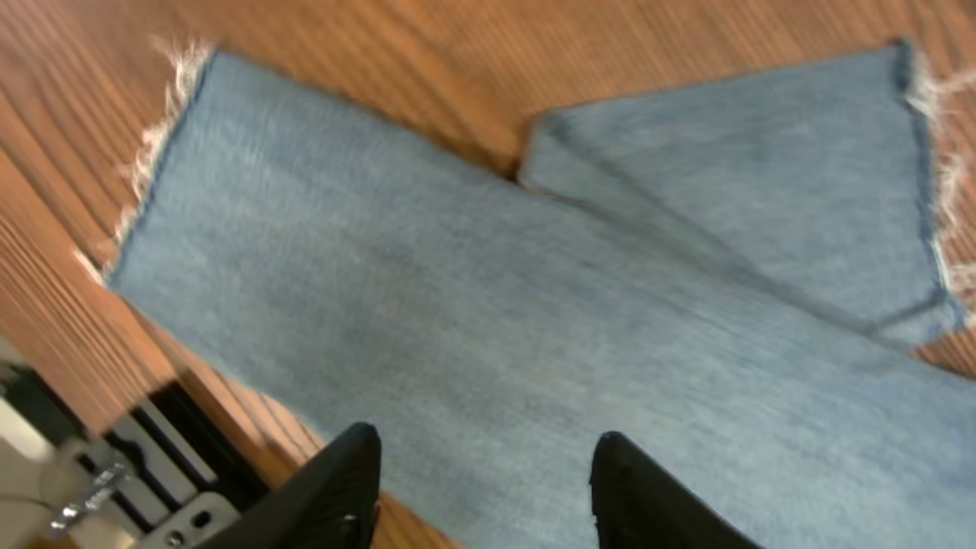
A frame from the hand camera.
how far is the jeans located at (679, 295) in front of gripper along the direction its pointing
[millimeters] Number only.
119

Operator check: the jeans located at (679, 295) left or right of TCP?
right

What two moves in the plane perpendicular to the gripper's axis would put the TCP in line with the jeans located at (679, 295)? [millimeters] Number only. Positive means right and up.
83, -30

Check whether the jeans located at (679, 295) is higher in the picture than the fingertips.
yes

